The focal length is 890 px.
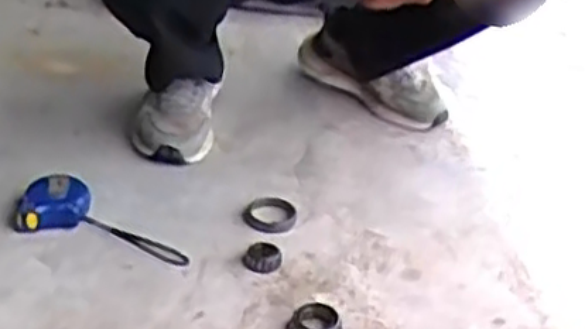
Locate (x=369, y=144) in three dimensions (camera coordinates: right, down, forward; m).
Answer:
(0.109, -0.028, 1.258)

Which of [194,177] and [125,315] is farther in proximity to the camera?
[194,177]

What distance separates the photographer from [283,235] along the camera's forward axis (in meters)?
1.106

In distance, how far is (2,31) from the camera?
1.536 metres

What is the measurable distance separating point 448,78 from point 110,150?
2.041 feet

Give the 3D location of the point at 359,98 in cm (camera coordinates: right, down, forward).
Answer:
(9.8, -9.7, 129.4)

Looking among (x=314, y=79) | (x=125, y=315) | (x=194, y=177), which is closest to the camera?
(x=125, y=315)

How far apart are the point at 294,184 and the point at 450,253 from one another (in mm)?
236

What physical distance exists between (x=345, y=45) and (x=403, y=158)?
356 mm

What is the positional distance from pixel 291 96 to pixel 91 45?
0.335 meters

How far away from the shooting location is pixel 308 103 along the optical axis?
1.366 metres

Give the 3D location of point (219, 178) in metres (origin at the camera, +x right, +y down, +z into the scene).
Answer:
(-0.091, 0.018, 1.120)

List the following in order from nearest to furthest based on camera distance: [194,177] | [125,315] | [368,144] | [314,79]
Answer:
[125,315] < [194,177] < [368,144] < [314,79]

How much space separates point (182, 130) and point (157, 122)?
0.130 feet

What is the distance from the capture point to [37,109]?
1330mm

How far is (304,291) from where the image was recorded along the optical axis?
1.002 meters

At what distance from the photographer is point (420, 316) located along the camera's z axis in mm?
979

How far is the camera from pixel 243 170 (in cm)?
114.5

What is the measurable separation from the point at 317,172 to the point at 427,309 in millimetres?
272

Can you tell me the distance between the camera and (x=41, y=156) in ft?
3.720

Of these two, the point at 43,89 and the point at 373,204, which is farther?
the point at 43,89

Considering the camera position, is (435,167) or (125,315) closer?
(125,315)

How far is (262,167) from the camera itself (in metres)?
1.169
